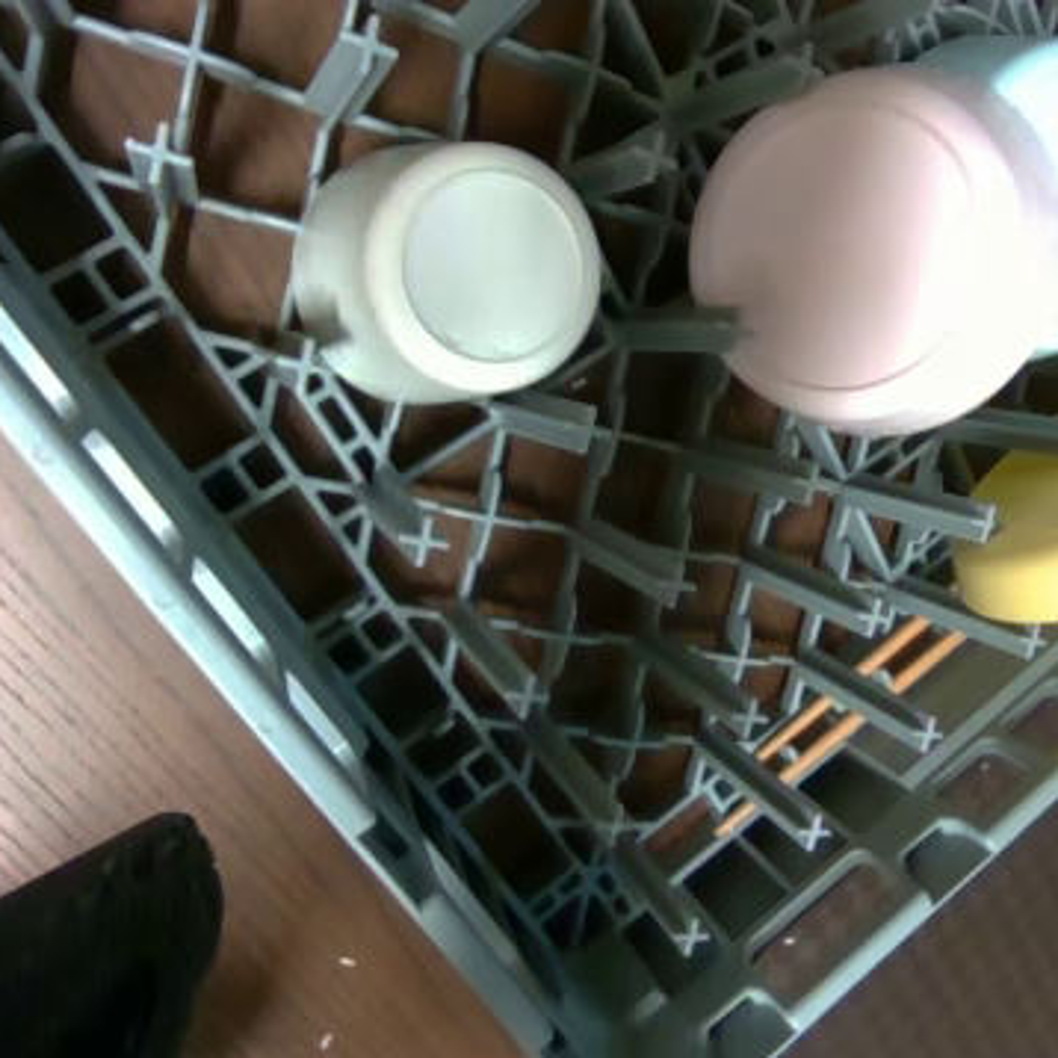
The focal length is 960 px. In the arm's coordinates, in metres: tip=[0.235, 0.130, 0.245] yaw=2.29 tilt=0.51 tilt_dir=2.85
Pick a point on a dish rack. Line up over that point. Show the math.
Dish rack: at (527, 595)
Where the gripper would land: (314, 502)
Gap right in the picture ~ 0.076 m
Gap up in the picture ~ -0.041 m
Picture right, in the arm's axes = (cos(yaw), sin(yaw)) = (cos(2.29), sin(2.29)) = (-0.659, 0.752)
Picture up, in the arm's axes = (-sin(yaw), cos(yaw)) = (-0.752, -0.659)
Move = gap right * picture right + gap up * picture up = 0.076 * (-0.659, 0.752) + (-0.041) * (-0.752, -0.659) = (-0.019, 0.084) m
New position = tip + move = (0.235, 0.130) + (-0.019, 0.084) = (0.216, 0.214) m
Length of the move = sqrt((-0.019)**2 + 0.084**2) = 0.086 m
Lined up before moving (within 0.02 m)? 0.086 >= 0.02, so no
